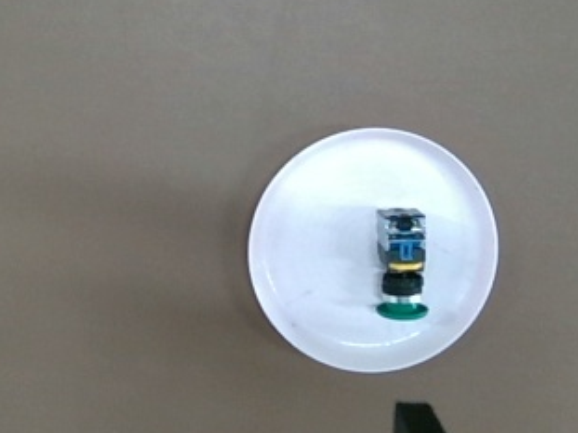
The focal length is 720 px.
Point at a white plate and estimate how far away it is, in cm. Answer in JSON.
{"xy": [313, 236], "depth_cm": 54.6}
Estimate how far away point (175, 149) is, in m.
0.546
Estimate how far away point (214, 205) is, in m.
0.550
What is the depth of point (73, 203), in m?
0.552
